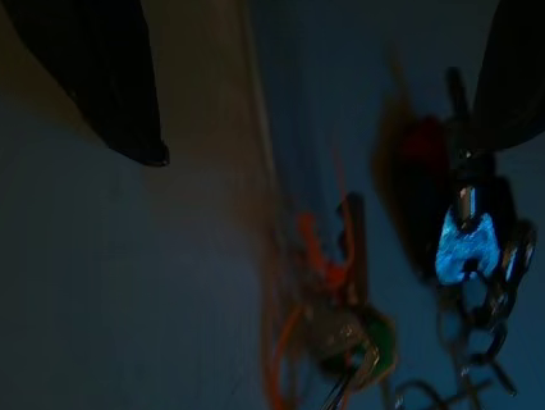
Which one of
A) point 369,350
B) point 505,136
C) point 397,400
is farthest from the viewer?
point 397,400

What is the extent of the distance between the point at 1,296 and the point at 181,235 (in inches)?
1.59

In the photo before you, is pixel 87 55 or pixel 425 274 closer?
pixel 87 55

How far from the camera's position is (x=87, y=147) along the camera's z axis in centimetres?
10.9

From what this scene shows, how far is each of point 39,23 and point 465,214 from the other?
0.141 metres

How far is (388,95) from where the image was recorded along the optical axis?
17.6 centimetres

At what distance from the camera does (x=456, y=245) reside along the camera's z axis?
17.1 centimetres

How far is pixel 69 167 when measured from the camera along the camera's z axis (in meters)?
0.106

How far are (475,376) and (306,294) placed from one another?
0.094 meters

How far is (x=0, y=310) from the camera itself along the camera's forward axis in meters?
0.094

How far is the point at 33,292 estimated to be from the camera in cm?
9.9

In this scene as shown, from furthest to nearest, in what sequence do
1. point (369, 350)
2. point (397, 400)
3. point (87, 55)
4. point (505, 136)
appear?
point (397, 400) > point (369, 350) > point (505, 136) > point (87, 55)

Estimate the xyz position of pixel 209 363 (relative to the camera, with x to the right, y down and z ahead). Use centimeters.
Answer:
(-1.5, 3.8, 12.0)

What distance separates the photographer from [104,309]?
0.107 meters

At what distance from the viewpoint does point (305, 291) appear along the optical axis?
0.458 ft

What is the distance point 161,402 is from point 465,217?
4.46 inches

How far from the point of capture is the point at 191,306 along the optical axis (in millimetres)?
119

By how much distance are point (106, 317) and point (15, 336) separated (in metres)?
0.018

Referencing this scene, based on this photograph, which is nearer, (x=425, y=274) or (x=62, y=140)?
(x=62, y=140)

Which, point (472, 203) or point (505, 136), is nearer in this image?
point (505, 136)

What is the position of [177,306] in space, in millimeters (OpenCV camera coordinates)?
(-22, 24, 117)

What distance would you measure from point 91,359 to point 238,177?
56mm

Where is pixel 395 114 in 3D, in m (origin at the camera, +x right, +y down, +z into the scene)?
(0.044, -0.032, 0.179)
